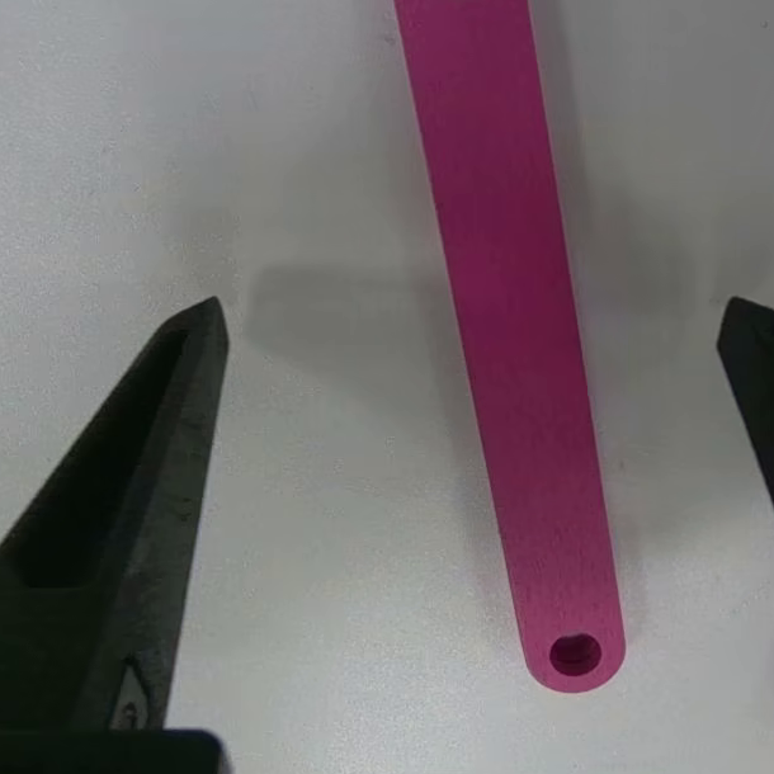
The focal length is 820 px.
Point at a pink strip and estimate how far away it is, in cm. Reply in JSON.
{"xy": [467, 31], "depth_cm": 11.2}
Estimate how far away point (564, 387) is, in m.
0.13
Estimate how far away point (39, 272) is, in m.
0.13
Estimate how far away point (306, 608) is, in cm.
14.7
